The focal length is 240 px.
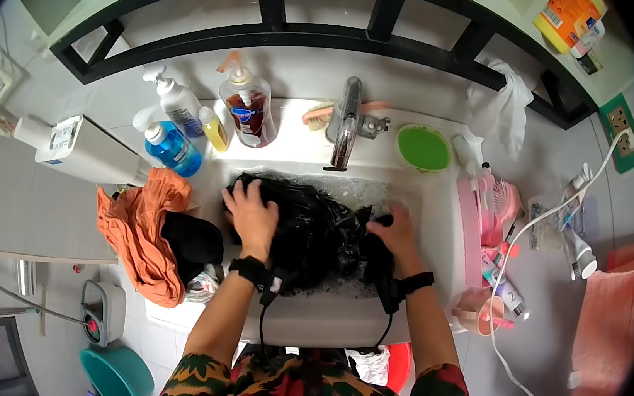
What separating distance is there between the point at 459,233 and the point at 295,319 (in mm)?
394

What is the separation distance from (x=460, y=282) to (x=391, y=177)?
0.30 metres

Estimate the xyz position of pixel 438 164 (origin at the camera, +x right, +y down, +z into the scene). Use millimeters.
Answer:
(306, -84, 537)

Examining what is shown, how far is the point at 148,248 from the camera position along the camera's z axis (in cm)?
27.4

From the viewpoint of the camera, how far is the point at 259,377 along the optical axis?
0.29 meters

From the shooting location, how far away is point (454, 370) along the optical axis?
0.23 m

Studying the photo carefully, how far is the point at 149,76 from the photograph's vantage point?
0.861ft

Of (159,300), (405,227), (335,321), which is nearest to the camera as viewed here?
(159,300)

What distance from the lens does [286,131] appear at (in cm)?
48.7

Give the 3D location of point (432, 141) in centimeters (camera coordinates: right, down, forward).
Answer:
(28.0, -13.7, 51.5)

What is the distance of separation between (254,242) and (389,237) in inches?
9.57

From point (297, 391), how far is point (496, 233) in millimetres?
476

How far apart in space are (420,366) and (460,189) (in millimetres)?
389

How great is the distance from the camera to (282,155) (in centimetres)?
50.2

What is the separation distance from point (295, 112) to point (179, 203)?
11.58 inches

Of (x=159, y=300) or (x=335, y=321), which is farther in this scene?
(x=335, y=321)

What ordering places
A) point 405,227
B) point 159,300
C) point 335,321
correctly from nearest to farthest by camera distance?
point 159,300, point 335,321, point 405,227

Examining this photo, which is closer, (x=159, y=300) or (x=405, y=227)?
(x=159, y=300)

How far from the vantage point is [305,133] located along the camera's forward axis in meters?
0.49

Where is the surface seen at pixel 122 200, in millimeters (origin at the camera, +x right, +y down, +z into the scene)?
(-336, 1, 309)

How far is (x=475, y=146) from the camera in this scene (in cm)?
50.9

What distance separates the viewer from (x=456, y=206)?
477mm
